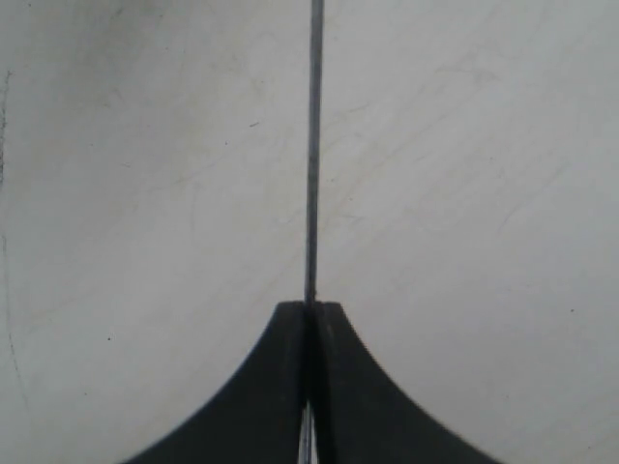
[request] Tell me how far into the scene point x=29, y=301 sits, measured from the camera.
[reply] 28.0 cm
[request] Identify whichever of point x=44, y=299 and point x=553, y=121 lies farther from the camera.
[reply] point x=44, y=299
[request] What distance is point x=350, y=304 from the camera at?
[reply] 22.7 cm
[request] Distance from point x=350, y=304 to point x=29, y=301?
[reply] 19.0 cm
